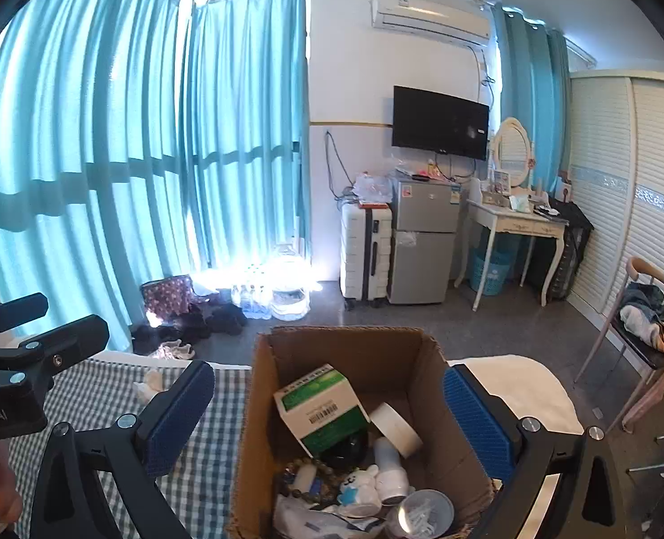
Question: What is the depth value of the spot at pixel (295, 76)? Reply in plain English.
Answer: I'd estimate 1.57 m.

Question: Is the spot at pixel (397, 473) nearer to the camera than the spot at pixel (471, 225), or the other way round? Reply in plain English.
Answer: The spot at pixel (397, 473), I think.

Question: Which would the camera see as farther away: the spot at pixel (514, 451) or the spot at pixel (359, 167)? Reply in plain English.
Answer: The spot at pixel (359, 167) is further away.

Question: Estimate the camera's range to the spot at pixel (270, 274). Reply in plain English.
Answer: I'd say 1.59 m.

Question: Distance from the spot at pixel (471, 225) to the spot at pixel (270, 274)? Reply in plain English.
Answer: Just about 1.49 m.

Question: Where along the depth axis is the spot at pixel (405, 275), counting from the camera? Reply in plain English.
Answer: The spot at pixel (405, 275) sits about 1.69 m away.

